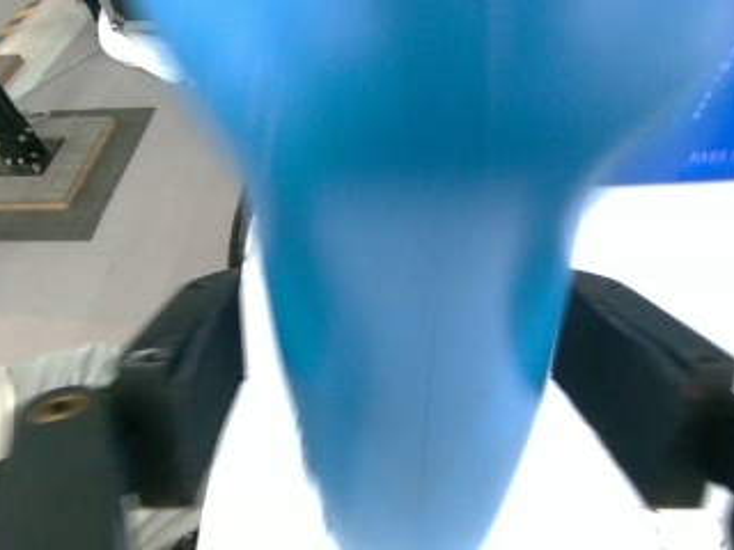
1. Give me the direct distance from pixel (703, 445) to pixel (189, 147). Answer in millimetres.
1586
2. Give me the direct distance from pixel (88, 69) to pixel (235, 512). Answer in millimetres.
2016
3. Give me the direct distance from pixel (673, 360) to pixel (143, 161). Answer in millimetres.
1590
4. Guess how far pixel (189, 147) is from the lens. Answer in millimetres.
1487
